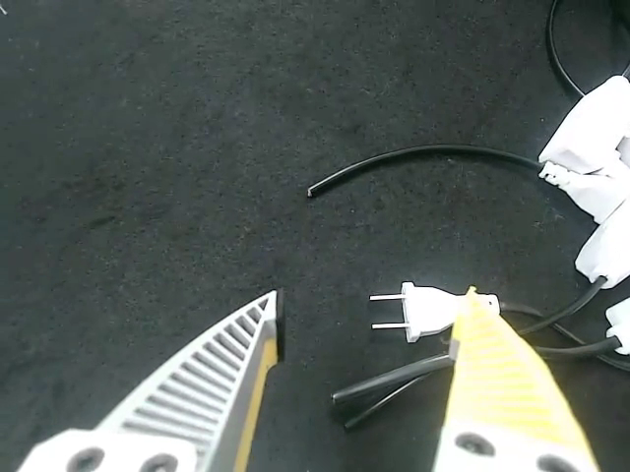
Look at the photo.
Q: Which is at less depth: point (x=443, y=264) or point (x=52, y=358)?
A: point (x=52, y=358)
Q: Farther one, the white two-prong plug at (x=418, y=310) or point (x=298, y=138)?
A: point (x=298, y=138)
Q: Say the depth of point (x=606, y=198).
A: 8.3 in
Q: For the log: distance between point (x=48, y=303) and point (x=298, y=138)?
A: 5.3 in
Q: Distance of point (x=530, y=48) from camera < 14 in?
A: yep
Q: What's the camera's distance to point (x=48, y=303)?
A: 7.1 in
